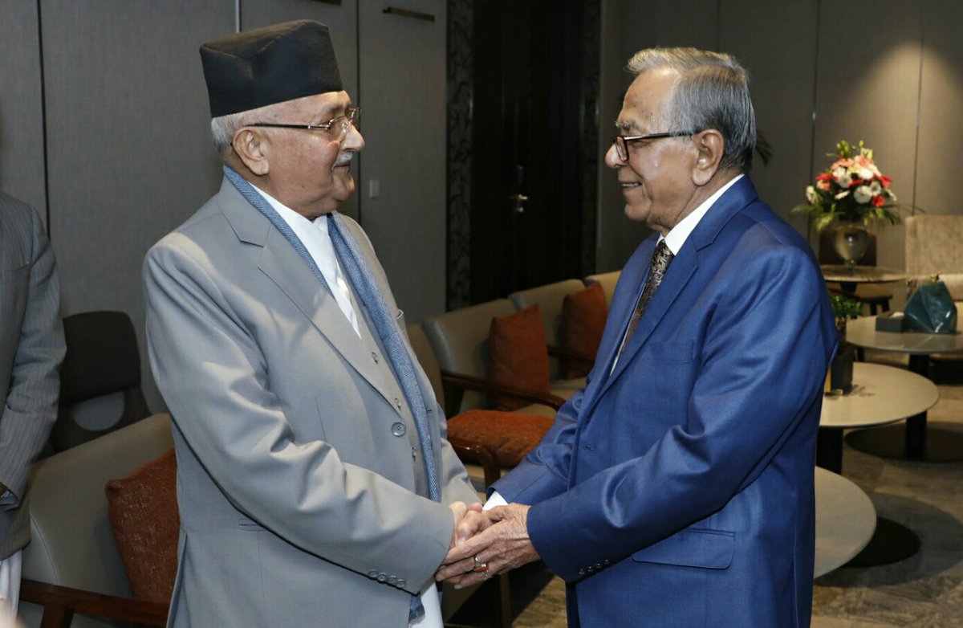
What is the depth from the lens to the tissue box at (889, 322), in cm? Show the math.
Edges: (875, 322), (904, 322)
Real span parallel to the image plane ≈ 17.7 cm
Span in the image = 904 - 875 = 29 px
Focal length ≈ 990 px
Depth = focal length * real span / span in the image = 990 * 17.7 / 29 = 604.2 cm
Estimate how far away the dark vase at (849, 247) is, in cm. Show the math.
Edges: (851, 223), (851, 266)
Real span parallel to the image plane ≈ 32.0 cm
Span in the image = 266 - 223 = 43 px
Depth = focal length * real span / span in the image = 990 * 32.0 / 43 = 736.7 cm
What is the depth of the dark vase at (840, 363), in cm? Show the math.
Edges: (844, 340), (840, 394)
Real span parallel to the image plane ≈ 25.1 cm
Span in the image = sqrt((844 - 840)^2 + (394 - 340)^2) = 54 px
Depth = focal length * real span / span in the image = 990 * 25.1 / 54 = 460.2 cm
